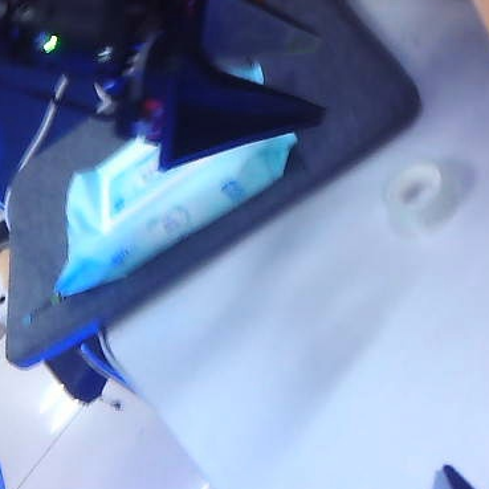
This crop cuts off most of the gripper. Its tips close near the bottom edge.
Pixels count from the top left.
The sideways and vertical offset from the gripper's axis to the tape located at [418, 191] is 11.0 cm right and 10.3 cm down.
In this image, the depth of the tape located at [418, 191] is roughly 41.0 cm.
